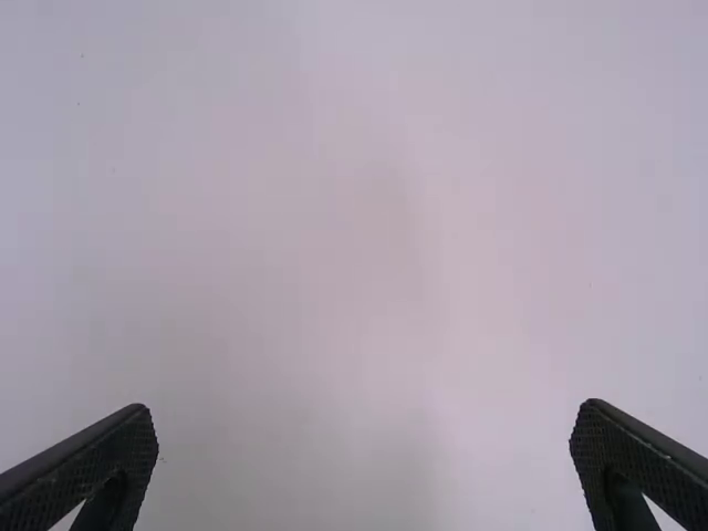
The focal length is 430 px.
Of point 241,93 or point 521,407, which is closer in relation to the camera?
point 521,407

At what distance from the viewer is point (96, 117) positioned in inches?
7.52

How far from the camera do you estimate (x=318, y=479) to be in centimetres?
15.2

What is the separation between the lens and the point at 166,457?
0.15 metres

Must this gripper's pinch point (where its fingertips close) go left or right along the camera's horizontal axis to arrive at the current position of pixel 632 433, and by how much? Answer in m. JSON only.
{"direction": "right", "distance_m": 0.047}

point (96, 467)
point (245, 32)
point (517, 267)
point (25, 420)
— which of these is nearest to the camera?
point (96, 467)

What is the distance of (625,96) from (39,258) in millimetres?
294

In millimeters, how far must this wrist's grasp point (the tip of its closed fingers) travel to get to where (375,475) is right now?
72

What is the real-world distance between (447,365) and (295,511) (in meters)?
0.08

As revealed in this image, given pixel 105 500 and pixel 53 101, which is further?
pixel 53 101

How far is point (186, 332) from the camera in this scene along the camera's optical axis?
0.16 m

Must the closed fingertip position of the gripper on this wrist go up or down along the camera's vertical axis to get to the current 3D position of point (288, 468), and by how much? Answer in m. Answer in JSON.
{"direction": "down", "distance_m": 0.036}

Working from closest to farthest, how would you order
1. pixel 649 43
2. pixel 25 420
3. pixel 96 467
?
pixel 96 467, pixel 25 420, pixel 649 43

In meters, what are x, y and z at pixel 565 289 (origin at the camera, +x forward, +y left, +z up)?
(0.190, -0.090, -0.009)

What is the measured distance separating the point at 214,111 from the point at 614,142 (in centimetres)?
20.2

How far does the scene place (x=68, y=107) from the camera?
19.1 centimetres

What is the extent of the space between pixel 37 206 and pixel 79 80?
6.6 centimetres

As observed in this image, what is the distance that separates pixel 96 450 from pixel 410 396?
114 mm

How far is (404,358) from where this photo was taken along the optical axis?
171mm

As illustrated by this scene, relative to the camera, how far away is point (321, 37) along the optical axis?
0.22 metres

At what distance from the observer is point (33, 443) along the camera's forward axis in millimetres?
145

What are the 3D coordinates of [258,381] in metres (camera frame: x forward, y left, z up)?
(0.161, 0.039, -0.042)

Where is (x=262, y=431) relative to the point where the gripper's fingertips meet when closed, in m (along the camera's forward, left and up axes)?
(0.061, 0.037, -0.024)

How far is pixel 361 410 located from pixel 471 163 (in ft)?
0.41

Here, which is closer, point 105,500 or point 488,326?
point 105,500

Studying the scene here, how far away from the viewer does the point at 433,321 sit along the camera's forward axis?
17.8cm

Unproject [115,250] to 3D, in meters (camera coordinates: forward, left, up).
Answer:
(0.171, 0.099, 0.008)
